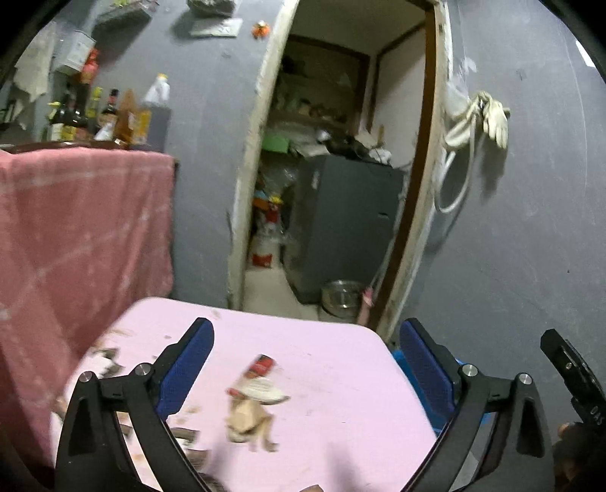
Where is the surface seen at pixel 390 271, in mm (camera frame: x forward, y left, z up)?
(1046, -407, -77)

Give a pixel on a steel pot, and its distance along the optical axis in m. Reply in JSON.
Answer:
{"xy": [341, 295], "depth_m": 1.106}

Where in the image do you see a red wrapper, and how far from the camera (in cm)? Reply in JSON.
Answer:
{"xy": [261, 366], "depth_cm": 27.0}

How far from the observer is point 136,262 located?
39.8cm

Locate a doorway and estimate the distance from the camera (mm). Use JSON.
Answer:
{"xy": [333, 189], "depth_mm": 1128}

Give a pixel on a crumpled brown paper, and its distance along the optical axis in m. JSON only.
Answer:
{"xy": [246, 418], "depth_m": 0.175}

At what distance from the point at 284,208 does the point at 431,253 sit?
115.4cm

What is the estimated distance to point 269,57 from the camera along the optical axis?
1.803ft

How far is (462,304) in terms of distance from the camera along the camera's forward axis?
2.431 feet

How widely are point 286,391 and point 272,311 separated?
1014mm

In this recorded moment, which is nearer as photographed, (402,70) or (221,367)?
(221,367)

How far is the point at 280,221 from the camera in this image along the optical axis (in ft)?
5.704

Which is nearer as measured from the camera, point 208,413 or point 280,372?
point 208,413

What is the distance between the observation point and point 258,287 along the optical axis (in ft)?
4.773

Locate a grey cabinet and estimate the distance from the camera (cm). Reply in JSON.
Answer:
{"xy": [341, 227], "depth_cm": 121.4}

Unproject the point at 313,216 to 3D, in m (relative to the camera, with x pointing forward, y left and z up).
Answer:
(1.178, -0.046, 0.196)

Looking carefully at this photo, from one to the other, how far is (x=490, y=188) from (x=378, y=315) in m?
0.783

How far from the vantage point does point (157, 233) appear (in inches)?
19.97

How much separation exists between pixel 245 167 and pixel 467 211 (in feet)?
2.787

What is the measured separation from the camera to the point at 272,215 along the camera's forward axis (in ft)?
5.505

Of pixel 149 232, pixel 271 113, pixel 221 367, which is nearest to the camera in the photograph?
pixel 221 367

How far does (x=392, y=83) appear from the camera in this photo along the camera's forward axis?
51.87 inches

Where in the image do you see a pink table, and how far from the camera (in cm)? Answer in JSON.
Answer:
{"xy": [333, 363], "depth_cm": 30.8}
